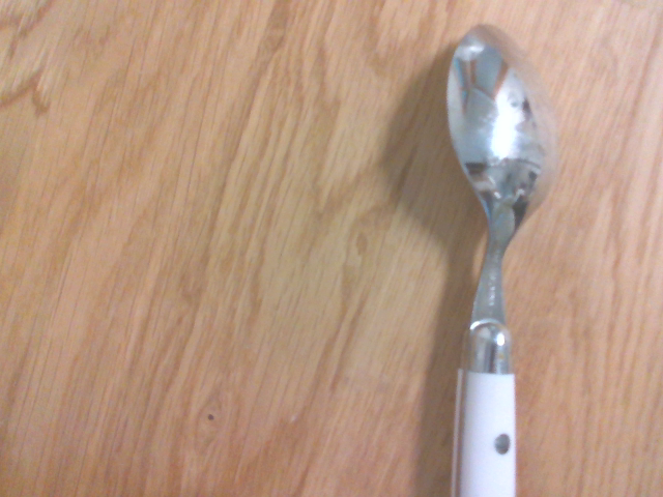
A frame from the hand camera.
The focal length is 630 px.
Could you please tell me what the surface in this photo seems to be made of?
The surface seems to be made of wood, with a visible grain.
Give the depth of the point at (496, 350) relative to the camera. Report lengths in inches. A rough figure will do. Answer in JSON.
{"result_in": 6}
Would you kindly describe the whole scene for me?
A single spoon with a shiny metal bowl and a white handle lies on a light brown wood-grain surface. It is on the right side of the view, with its handle running out of the bottom edge. The rest of the surface is mostly bare, apart from a small dark spot toward the lower left.
Work out how far the spoon at (496, 269) is from the camera's viewpoint. Report lengths in inches. A rough figure will do. Answer in JSON.
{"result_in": 6}
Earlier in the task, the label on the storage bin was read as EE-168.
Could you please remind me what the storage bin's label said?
It said EE-168.
